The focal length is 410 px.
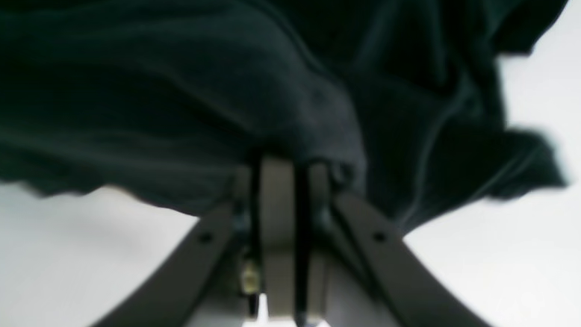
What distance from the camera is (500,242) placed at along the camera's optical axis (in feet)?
0.783

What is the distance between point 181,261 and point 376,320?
37mm

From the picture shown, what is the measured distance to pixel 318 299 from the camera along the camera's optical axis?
99 millimetres

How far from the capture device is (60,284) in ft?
0.857

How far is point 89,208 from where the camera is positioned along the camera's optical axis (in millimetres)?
270

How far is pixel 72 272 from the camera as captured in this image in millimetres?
262

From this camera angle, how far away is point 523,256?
236mm

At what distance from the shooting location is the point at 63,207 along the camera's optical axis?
27.2cm

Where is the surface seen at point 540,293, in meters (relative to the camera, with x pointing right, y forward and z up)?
(0.145, 0.230, -0.076)

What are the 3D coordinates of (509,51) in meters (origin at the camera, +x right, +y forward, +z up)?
(0.137, 0.260, 0.069)

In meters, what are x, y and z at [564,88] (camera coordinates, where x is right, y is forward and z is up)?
(0.168, 0.254, 0.045)

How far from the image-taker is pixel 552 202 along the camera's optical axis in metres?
0.241

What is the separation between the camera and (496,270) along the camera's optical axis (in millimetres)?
235
